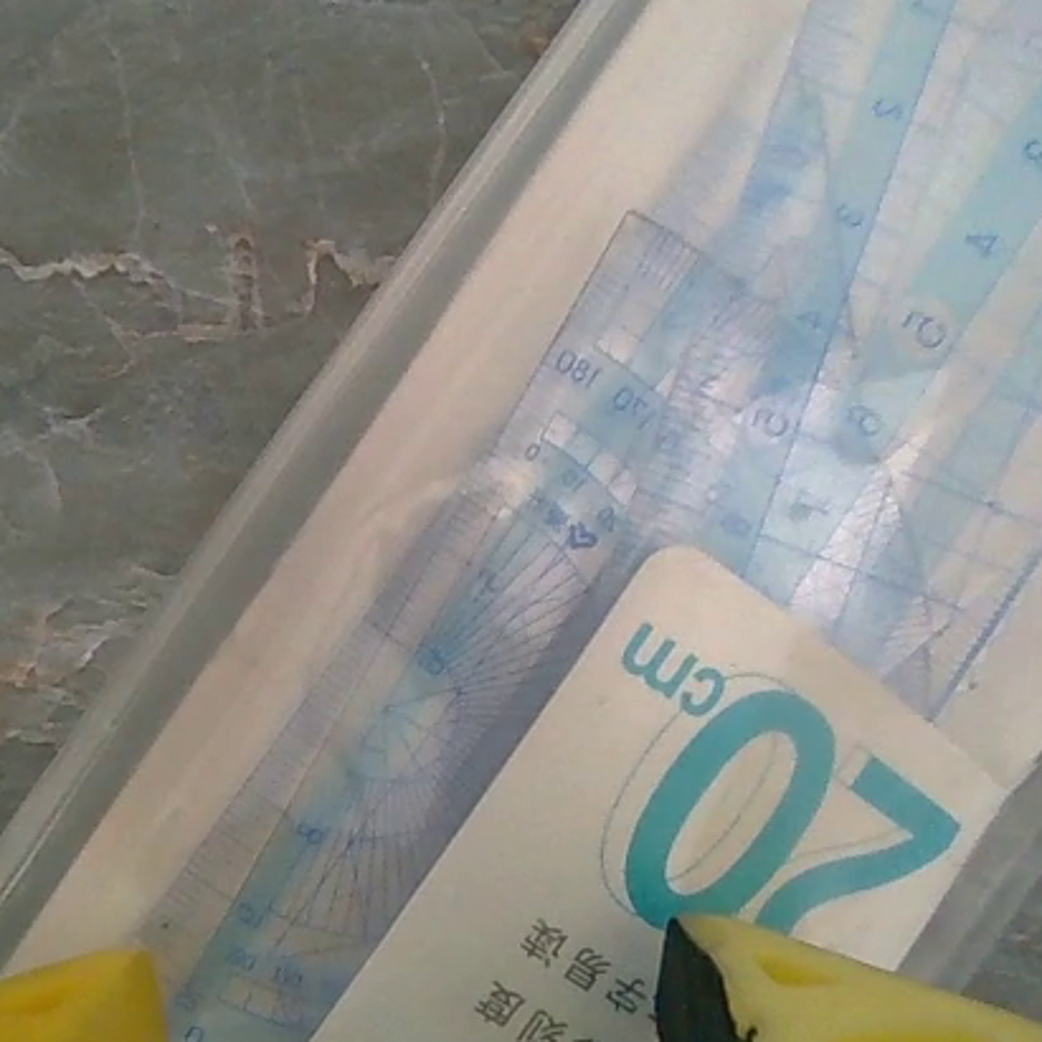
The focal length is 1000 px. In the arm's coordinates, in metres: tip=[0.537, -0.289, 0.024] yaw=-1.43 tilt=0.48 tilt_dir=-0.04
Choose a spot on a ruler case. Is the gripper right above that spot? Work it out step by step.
Ruler case: at (432, 635)
Going straight down, the gripper lands at: (406, 977)
Offset right in the picture ≈ 0.003 m
Offset up in the picture ≈ 0.032 m
Picture right, in the arm's axes = (cos(yaw), sin(yaw)) = (cos(-1.43), sin(-1.43)) = (0.140, -0.990)
Picture up, in the arm's axes = (-sin(yaw), cos(yaw)) = (0.990, 0.140)
Move = offset right × picture right + offset up × picture up = 0.003 × (0.140, -0.990) + 0.032 × (0.990, 0.140) = (0.032, 0.002) m
Goal = tip + move = (0.537, -0.289) + (0.032, 0.002) = (0.569, -0.287) m
Length of the move = √(0.032² + 0.002²) = 0.032 m
Lined up (within 0.02 m)? 0.032 ≥ 0.02, so no
